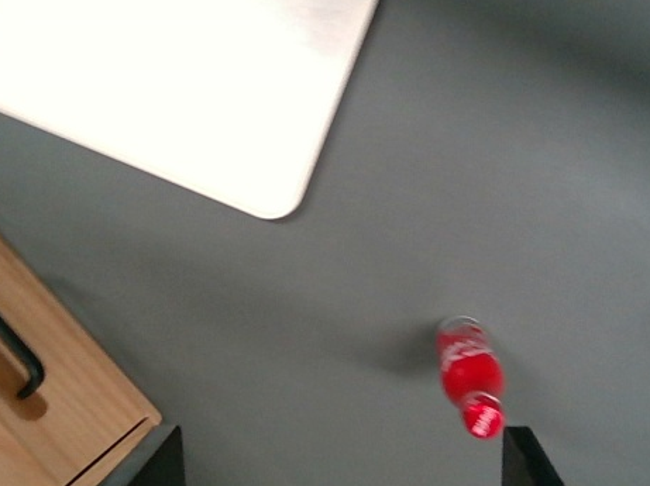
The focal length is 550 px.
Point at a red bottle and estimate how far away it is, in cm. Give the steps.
Pixel: (470, 374)
Edges: (442, 389), (501, 369)
Apparent size = sqrt((501 - 442)**2 + (389 - 369)**2) = 62 px
Physical size ~ 5.2 cm
Distance from the camera = focal length * physical size / apparent size = 550 * 5.2 / 62 = 46.1 cm
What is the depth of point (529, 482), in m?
0.109
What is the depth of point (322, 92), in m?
0.540
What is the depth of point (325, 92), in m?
0.540
